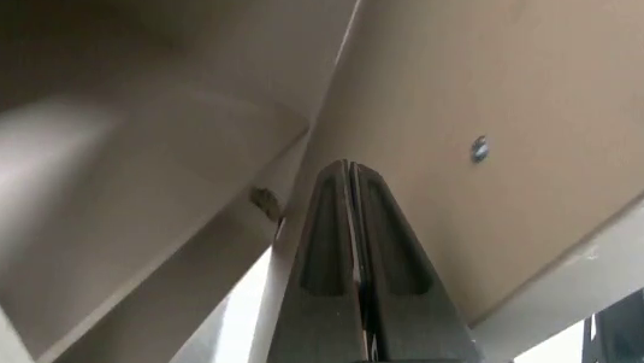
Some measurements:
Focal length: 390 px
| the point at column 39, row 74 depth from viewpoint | 17.5 in |
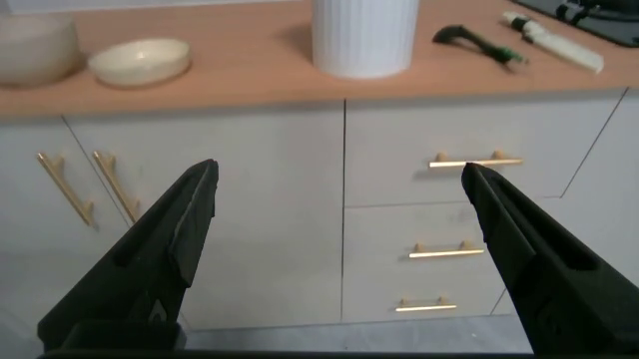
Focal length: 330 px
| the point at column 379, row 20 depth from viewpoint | 14.2 in |
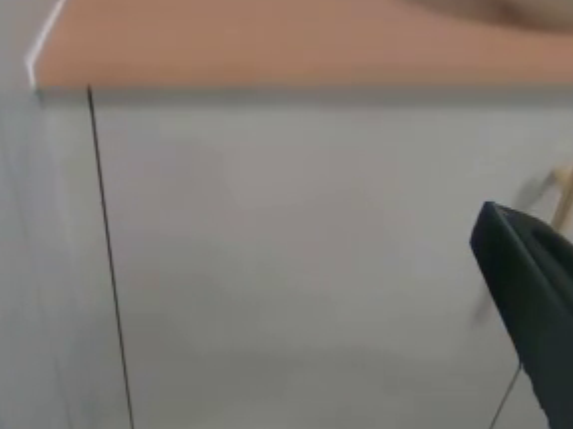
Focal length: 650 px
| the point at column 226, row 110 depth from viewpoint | 17.0 in |
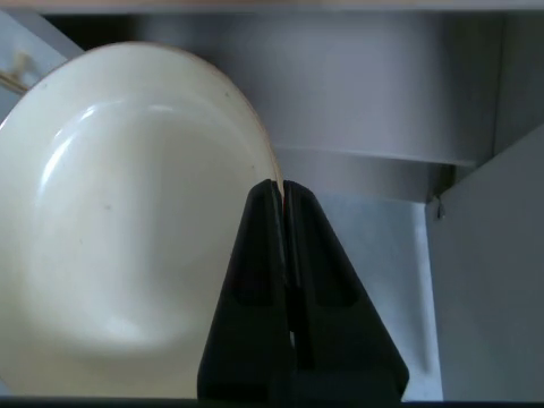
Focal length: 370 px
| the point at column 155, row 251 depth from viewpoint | 6.5 in |
